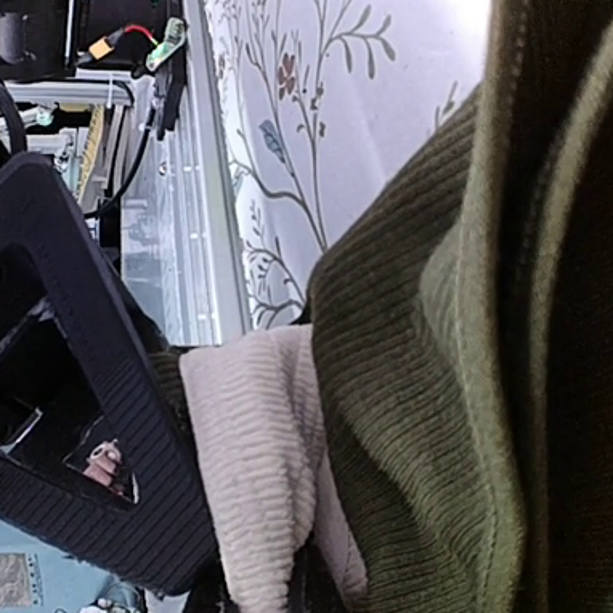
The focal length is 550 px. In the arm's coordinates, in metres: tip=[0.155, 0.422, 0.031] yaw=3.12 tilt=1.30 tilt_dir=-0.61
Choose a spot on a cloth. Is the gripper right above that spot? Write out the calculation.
Cloth: pixel (252, 395)
Going straight down, the gripper lands at: (376, 548)
Error right in the picture ≈ 0.008 m, ignoring height (the point only appears left of the landing spot because of the viewpoint)
Error up in the picture ≈ 0.034 m
Picture right, in the arm's axes = (cos(yaw), sin(yaw)) = (cos(3.12), sin(3.12)) = (-1.000, 0.022)
Picture up, in the arm's axes = (-sin(yaw), cos(yaw)) = (-0.022, -1.000)
Move = error right · picture right + error up · picture up = 0.008 · (-1.000, 0.022) + 0.034 · (-0.022, -1.000) = (-0.009, -0.034) m
Goal = tip + move = (0.155, 0.422) + (-0.009, -0.034) = (0.146, 0.388) m
Distance to move = √((-0.009)² + (-0.034)²) = 0.035 m
Lined up (within 0.02 m)? 0.035 ≥ 0.02, so no
